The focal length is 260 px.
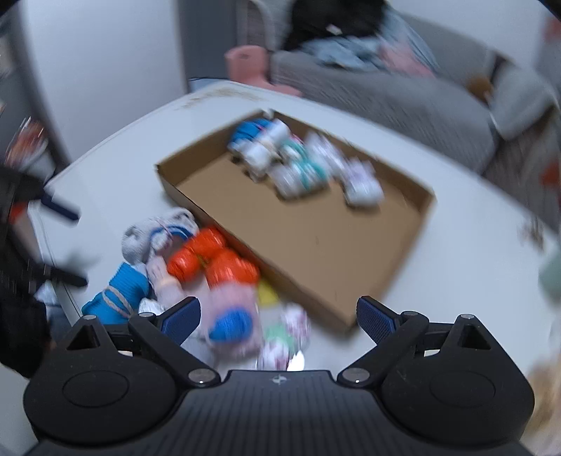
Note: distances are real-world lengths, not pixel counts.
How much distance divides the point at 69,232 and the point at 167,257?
219 mm

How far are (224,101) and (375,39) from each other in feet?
3.118

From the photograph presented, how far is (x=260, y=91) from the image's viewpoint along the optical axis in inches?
22.97

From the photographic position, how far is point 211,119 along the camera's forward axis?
0.490 meters

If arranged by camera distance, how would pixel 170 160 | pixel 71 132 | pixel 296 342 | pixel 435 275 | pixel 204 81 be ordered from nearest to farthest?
pixel 296 342 < pixel 435 275 < pixel 170 160 < pixel 71 132 < pixel 204 81

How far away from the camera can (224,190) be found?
0.350 metres

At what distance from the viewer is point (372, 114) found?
1023 millimetres

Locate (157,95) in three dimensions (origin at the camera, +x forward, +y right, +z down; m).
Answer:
(1.188, -0.679, -0.814)

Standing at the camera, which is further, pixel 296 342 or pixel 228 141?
pixel 228 141

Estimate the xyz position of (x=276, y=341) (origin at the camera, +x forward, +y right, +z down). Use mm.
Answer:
(209, -2, 85)

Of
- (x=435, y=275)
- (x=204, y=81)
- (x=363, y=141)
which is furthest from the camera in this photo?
(x=204, y=81)

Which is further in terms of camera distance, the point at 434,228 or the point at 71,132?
the point at 71,132

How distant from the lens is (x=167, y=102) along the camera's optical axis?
1274mm

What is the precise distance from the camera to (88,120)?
0.912m

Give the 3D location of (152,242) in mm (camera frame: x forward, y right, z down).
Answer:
(249, -131, 1)

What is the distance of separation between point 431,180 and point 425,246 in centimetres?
15.6

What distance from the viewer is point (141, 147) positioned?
43.7cm

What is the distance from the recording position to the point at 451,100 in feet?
2.733

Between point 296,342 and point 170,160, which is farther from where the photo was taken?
point 170,160

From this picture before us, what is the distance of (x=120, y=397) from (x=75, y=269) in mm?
331

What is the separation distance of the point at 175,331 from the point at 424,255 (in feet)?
0.981

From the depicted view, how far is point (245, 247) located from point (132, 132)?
0.448 m

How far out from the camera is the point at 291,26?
102.9 centimetres
